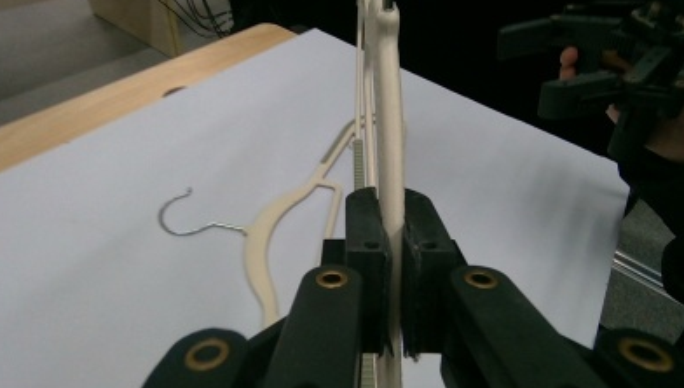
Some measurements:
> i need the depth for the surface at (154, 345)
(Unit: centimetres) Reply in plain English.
26.0 centimeters or so.
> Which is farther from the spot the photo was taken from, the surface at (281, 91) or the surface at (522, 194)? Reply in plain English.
Looks like the surface at (281, 91).
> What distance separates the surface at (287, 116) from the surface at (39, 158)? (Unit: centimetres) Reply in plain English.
I'd say 24.7 centimeters.
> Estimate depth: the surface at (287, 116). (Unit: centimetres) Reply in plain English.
44.9 centimeters, roughly.
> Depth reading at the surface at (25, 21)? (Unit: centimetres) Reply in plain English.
Roughly 165.4 centimeters.
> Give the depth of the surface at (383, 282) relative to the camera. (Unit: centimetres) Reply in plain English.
I'd say 8.0 centimeters.
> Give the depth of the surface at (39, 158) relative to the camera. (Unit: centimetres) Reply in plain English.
36.0 centimeters, roughly.
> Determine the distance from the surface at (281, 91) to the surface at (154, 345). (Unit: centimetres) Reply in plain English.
Approximately 32.5 centimeters.
